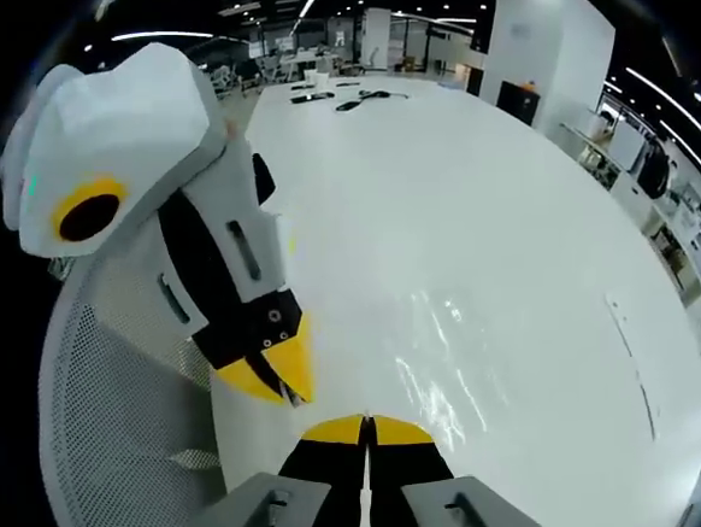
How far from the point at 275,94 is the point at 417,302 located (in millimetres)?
1104

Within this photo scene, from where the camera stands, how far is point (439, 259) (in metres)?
0.306

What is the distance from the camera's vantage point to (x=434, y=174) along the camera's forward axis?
0.440 m

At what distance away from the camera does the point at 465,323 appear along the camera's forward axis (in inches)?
9.83

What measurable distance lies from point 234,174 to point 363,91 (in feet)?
3.244

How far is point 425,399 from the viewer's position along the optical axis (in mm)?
201

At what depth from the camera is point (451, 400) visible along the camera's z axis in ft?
0.651

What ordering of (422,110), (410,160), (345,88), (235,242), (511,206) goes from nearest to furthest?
(235,242) < (511,206) < (410,160) < (422,110) < (345,88)

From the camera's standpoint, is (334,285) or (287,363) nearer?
(287,363)

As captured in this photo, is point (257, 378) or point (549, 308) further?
point (549, 308)

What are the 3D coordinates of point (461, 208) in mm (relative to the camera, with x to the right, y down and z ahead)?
(177, -93, 377)

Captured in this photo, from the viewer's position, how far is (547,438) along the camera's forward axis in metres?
0.158

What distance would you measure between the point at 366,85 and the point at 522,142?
0.755m

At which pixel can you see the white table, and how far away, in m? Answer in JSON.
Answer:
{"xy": [508, 249], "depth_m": 0.325}

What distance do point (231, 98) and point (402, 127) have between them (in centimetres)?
513.7

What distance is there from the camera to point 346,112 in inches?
26.48

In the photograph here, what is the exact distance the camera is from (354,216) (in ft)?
1.161

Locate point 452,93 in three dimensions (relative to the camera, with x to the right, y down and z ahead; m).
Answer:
(0.511, -0.920, 1.054)
